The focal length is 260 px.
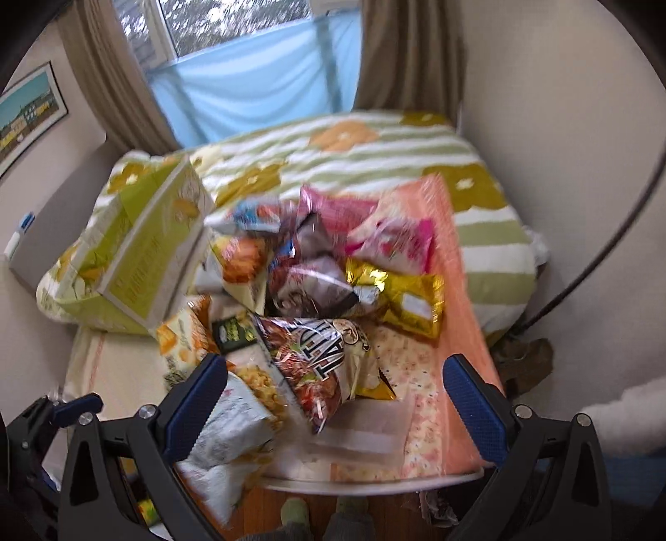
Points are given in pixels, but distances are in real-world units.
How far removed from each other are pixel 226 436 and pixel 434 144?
997 mm

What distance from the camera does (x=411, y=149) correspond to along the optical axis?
788mm

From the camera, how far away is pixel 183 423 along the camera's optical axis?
0.068 metres

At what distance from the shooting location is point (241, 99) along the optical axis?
115.6 centimetres

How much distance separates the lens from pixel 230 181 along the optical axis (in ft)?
2.901

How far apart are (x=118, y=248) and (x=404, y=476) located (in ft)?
2.206

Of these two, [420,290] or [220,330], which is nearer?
[420,290]

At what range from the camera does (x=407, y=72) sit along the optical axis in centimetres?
89.4

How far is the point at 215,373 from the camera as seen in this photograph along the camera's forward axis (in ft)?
0.323

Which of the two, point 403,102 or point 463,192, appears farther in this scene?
point 403,102

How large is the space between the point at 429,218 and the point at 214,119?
61.14 inches

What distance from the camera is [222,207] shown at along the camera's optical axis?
77.6cm

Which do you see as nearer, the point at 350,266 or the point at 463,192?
the point at 350,266

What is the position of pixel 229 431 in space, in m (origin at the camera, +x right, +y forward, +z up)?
(-0.073, 0.148, -0.106)

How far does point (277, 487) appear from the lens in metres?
0.179

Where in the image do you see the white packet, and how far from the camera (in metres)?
(225, 433), 0.147 metres

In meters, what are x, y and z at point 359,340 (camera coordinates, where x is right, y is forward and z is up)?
(0.024, 0.216, -0.050)

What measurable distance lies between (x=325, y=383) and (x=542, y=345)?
0.780 m
